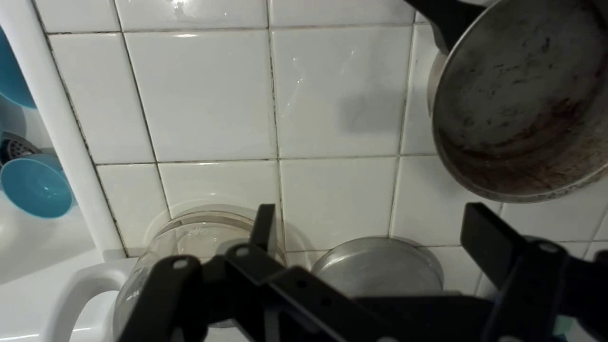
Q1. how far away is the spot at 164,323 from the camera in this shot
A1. The range from the camera to the spot at 164,323 is 8.5 centimeters.

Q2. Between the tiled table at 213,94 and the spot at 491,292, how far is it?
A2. The distance of the spot at 491,292 from the tiled table at 213,94 is about 39.0 centimeters.

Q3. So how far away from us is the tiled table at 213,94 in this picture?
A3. The tiled table at 213,94 has a depth from the camera of 29.1 centimeters.

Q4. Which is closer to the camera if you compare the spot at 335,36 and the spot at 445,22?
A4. In the depth comparison of the spot at 335,36 and the spot at 445,22, the closer one is the spot at 445,22.

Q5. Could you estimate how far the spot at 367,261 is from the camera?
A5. Measured from the camera, the spot at 367,261 is 36.4 centimeters away.

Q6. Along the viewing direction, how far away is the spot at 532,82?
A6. The depth at the spot at 532,82 is 28.4 centimeters.

